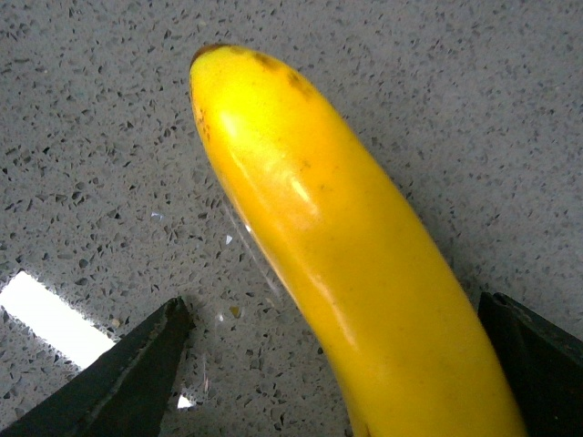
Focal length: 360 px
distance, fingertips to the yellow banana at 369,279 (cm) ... 2.9
